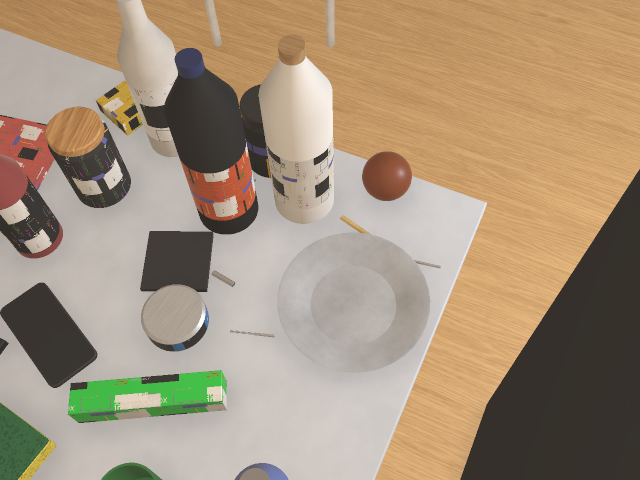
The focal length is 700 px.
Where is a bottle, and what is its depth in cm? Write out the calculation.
Pixel: (299, 134)
Opposite edges: (264, 130), (332, 128)
Size in the image = √((332 − 264)² + (130 − 128)²) = 68 px
Real size ≈ 8.4 cm
Distance from the camera = focal length × real size / size in the image = 700 × 8.4 / 68 = 86.5 cm
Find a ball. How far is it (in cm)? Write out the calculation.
Pixel: (387, 176)
Opposite edges: (362, 176), (411, 176)
Size in the image = 411 − 362 = 49 px
Real size ≈ 6.9 cm
Distance from the camera = focal length × real size / size in the image = 700 × 6.9 / 49 = 98.6 cm
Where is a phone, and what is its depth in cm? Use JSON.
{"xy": [48, 335], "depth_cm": 93.0}
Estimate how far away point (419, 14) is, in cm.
239.5
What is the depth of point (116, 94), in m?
1.10
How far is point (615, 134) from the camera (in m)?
2.13
